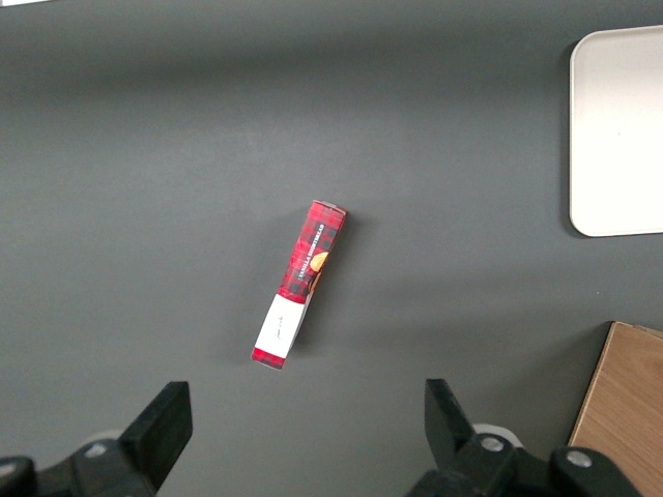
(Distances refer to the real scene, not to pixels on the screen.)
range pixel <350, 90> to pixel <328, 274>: 24.8 cm
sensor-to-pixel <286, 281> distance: 47.8 cm
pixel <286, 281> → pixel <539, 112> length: 39.1 cm
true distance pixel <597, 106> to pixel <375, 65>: 29.1 cm
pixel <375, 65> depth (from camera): 51.8 cm
